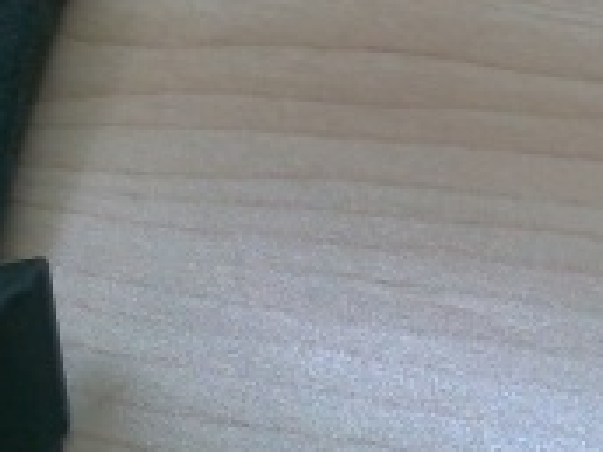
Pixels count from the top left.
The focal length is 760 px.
estimated depth of the spot at pixel <170, 159> (mm) ... 120
the spot at pixel <50, 162> depth (mm) ... 119
camera-to-spot at pixel <366, 422> distance (mm) ... 100
the spot at pixel <29, 169> camera distance (mm) ... 114
sensor-to-spot at pixel <352, 134> distance (mm) ... 119
